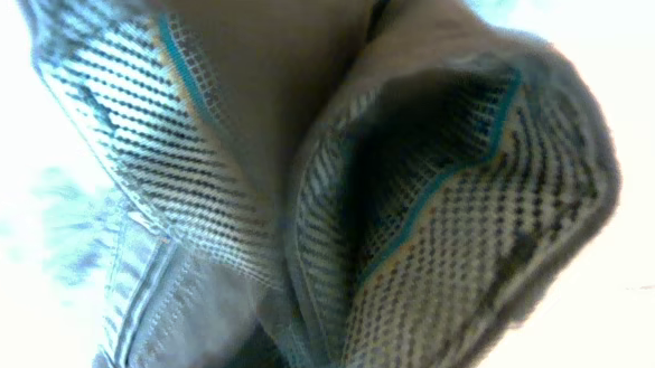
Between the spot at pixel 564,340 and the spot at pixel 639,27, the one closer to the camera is the spot at pixel 639,27.
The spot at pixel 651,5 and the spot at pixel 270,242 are 18.4 centimetres apart.
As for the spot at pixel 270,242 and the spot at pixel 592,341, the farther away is the spot at pixel 592,341.
